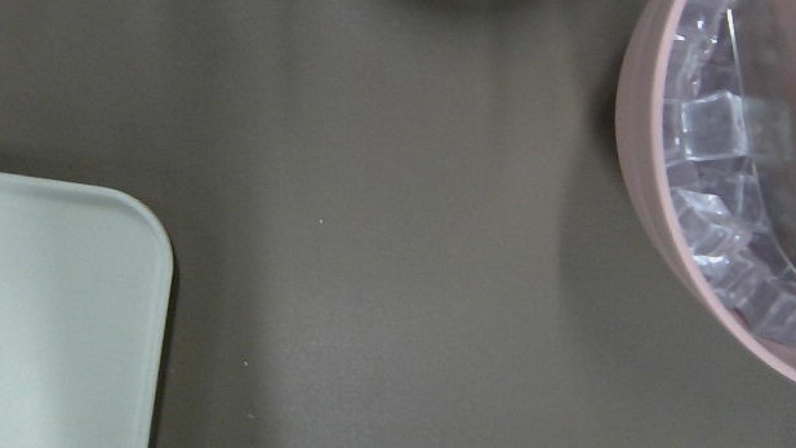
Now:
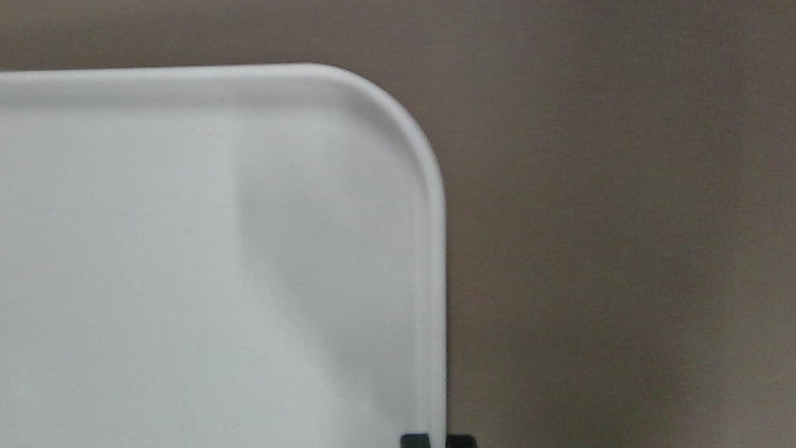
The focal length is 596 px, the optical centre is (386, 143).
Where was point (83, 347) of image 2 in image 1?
out of view
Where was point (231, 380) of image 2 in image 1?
out of view
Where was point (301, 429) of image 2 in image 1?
out of view
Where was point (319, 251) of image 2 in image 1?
out of view
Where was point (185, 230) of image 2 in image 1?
out of view
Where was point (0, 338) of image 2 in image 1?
out of view
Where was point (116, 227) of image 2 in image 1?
out of view
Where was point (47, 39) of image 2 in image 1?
out of view
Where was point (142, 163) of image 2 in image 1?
out of view
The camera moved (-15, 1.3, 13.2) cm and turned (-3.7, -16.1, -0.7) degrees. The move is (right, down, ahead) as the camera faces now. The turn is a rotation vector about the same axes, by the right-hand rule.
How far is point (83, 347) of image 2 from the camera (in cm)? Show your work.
In image 1: out of view, so can't triangulate
Depth by eye ≈ 19.3 cm
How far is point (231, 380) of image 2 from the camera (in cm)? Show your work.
In image 1: out of view, so can't triangulate
Depth by eye ≈ 18.7 cm
